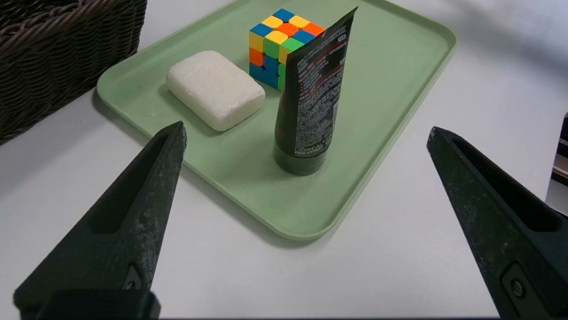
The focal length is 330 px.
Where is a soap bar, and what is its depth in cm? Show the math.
Location: (215, 89)
Edge pixels: (183, 59), (248, 117)
Span in pixels = √((248 - 183)² + (117 - 59)²) = 87 px
True span ≈ 8.6 cm
Distance from the camera = focal length · true span / span in pixels = 330 · 8.6 / 87 = 32.6 cm
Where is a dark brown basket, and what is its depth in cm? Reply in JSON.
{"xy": [34, 57], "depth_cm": 23.9}
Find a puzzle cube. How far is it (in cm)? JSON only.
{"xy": [279, 44], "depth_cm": 30.4}
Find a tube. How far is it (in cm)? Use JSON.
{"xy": [310, 97], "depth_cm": 21.6}
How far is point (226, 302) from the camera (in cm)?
21.7
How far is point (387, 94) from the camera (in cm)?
36.0
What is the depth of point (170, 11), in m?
0.426
